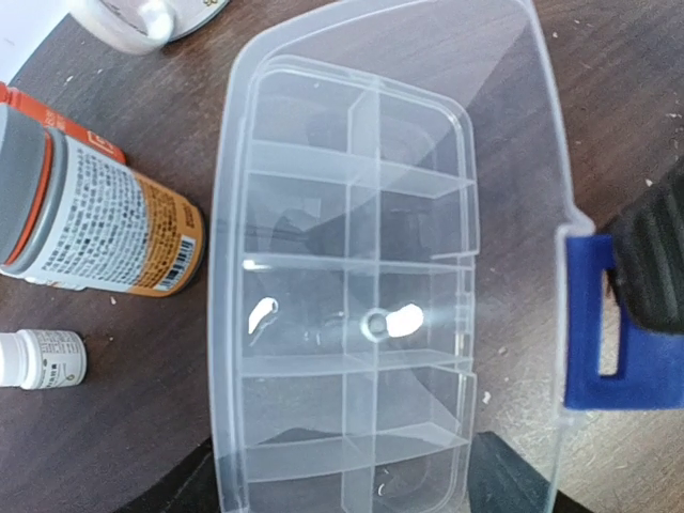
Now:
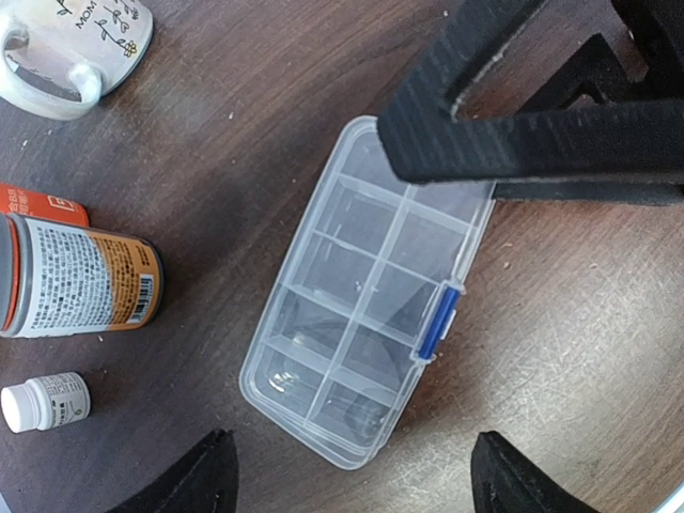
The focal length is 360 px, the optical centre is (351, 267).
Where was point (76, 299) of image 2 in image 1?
[104, 246]
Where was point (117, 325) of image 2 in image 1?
[141, 288]
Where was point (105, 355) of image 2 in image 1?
[114, 320]
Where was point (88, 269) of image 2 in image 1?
[126, 214]
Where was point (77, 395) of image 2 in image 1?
[73, 359]
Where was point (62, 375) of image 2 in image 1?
[60, 333]
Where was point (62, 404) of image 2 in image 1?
[54, 365]
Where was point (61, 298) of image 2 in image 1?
[87, 240]
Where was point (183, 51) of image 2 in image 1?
[269, 12]
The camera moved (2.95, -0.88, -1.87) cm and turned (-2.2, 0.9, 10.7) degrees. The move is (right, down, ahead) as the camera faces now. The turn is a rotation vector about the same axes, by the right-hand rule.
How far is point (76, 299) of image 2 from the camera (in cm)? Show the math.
In image 1: (104, 246)
Lens distortion: too large to triangulate
Depth by eye ≈ 12.1 cm
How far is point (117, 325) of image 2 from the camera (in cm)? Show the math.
In image 1: (141, 288)
Lens distortion: too large to triangulate
Depth by eye ≈ 15.5 cm
